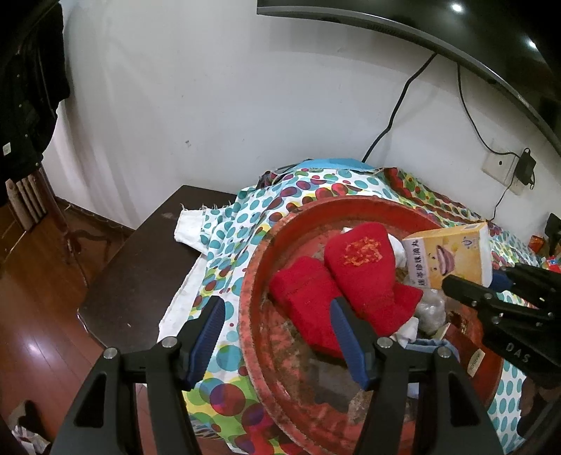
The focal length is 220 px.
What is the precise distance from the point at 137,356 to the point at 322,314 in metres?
0.129

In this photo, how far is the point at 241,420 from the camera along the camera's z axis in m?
0.126

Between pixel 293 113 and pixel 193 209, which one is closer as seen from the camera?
pixel 293 113

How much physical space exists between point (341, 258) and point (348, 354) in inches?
3.96

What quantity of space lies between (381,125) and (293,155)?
20.7 centimetres

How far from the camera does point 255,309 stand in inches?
7.03

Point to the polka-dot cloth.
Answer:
(228, 224)

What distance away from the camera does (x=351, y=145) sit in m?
0.399

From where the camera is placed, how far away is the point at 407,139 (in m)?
0.346

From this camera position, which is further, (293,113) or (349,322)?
(293,113)

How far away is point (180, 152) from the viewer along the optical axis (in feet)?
1.793

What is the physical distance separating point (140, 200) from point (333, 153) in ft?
2.546

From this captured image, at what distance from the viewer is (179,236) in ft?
1.477

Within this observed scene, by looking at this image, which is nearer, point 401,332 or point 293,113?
point 401,332

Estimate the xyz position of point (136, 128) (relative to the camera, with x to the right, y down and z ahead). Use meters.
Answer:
(-0.455, -0.367, 0.521)

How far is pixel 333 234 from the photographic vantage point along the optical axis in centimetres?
27.9

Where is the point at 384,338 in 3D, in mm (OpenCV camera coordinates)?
(44, 39, 73)

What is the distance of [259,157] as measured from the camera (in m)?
0.491
